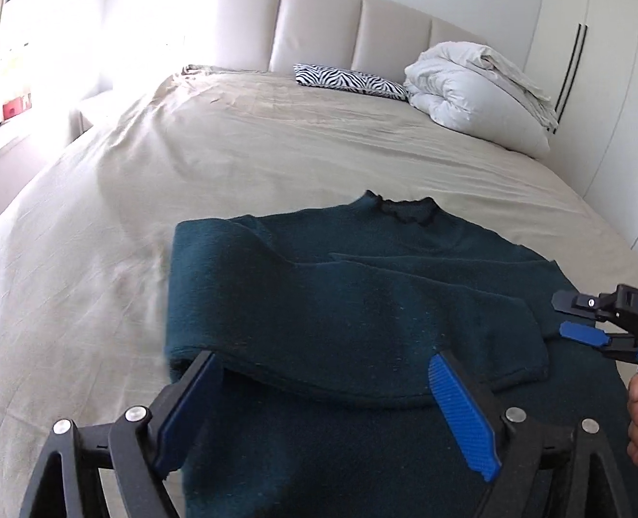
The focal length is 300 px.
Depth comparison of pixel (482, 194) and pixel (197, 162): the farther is pixel (482, 194).
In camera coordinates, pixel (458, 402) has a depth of 79 mm.
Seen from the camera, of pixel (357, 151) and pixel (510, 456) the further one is pixel (357, 151).
